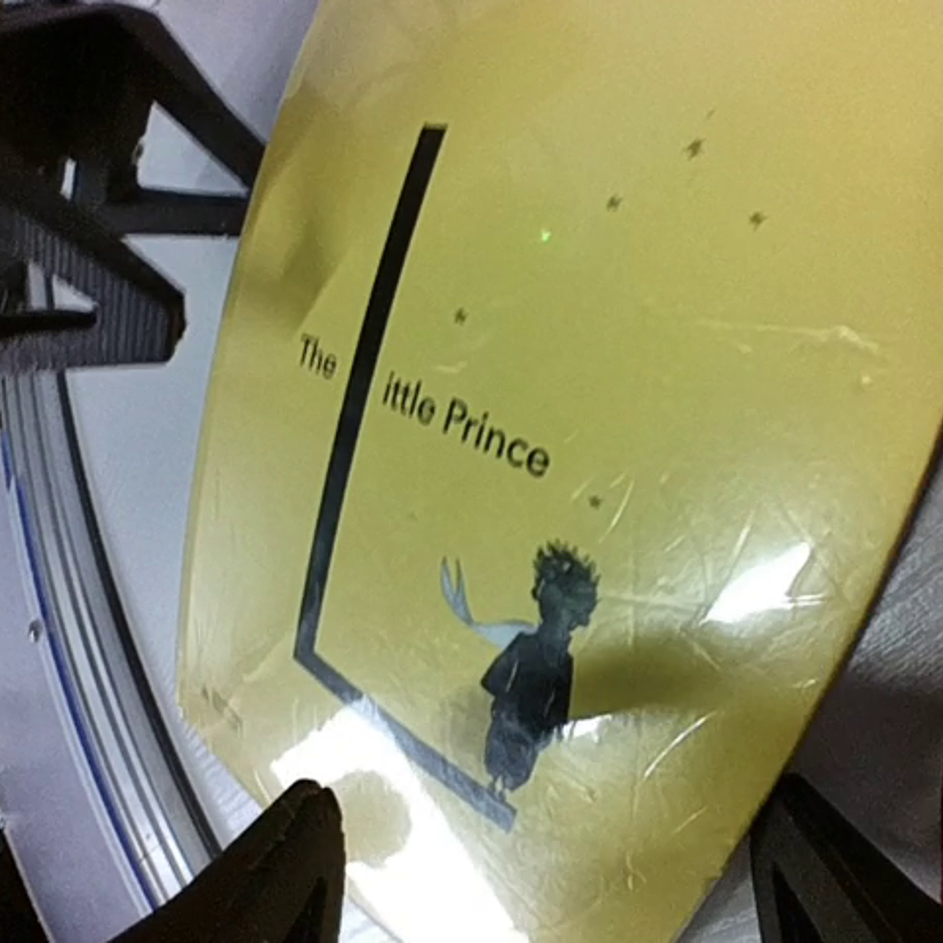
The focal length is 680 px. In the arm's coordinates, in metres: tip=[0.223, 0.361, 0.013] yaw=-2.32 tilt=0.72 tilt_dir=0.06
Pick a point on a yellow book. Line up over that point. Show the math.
Yellow book: pixel (610, 283)
Going straight down, the gripper lands at: (577, 804)
Offset right in the picture ≈ 0.007 m
Offset up in the picture ≈ 0.078 m
Picture right, in the arm's axes = (cos(yaw), sin(yaw)) = (cos(-2.32), sin(-2.32)) = (-0.681, -0.732)
Picture up, in the arm's axes = (-sin(yaw), cos(yaw)) = (0.732, -0.681)
Move = offset right × picture right + offset up × picture up = 0.007 × (-0.681, -0.732) + 0.078 × (0.732, -0.681) = (0.052, -0.058) m
New position = tip + move = (0.223, 0.361) + (0.052, -0.058) = (0.275, 0.303) m
Length of the move = √(0.052² + (-0.058)²) = 0.078 m
Lined up before moving (within 0.02 m)? 0.078 ≥ 0.02, so no
